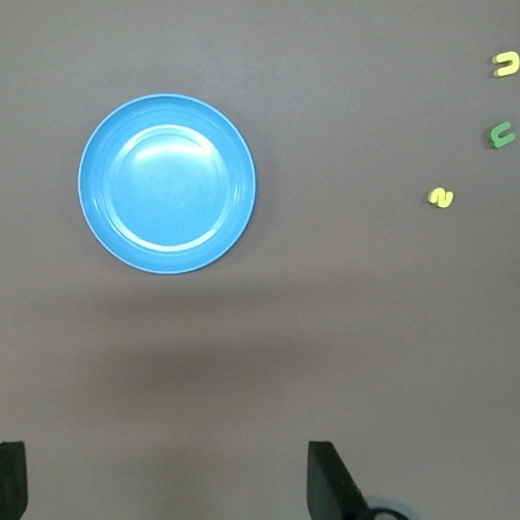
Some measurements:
Q: Say whether I should move up or down, in my camera's view, to point at the blue plate at <166, 181>.
a. down b. up
A: b
Q: What is the lateral distance, with direction, from the gripper tips to the blue plate at <166, 181>?
a. 2.6 centimetres right b. 2.6 centimetres left
A: b
Q: How far is the blue plate at <166, 181> from me, looking through this camera?
a. 90.5 centimetres b. 249.0 centimetres c. 150.1 centimetres d. 54.5 centimetres
A: d
